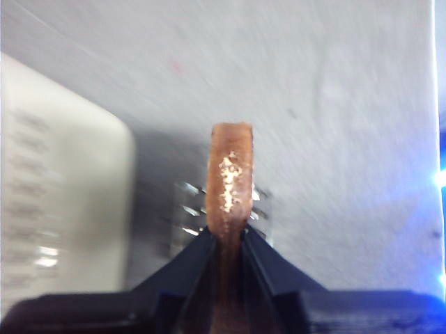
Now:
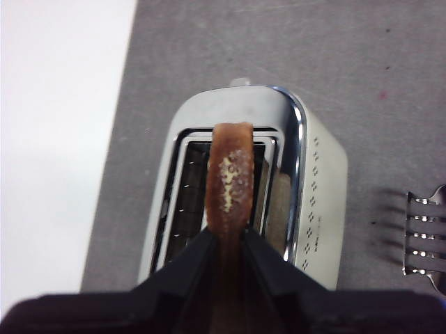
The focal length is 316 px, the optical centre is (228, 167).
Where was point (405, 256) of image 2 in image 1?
hidden
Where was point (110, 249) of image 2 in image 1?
out of view
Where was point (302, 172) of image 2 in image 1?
out of view
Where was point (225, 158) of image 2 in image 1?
moved
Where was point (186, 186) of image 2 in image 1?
out of view
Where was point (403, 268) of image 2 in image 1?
hidden
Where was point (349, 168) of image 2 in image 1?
[140, 155]
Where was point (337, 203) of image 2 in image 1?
[106, 202]
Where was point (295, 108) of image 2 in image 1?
out of view
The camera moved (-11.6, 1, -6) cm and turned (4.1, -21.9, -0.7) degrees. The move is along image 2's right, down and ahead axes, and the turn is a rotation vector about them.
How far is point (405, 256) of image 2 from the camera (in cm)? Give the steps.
Match in image 1: hidden, so can't triangulate
Depth by eye ~ 35.5 cm
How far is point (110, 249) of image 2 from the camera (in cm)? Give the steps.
Match in image 1: out of view, so can't triangulate
Depth by eye ~ 61.6 cm
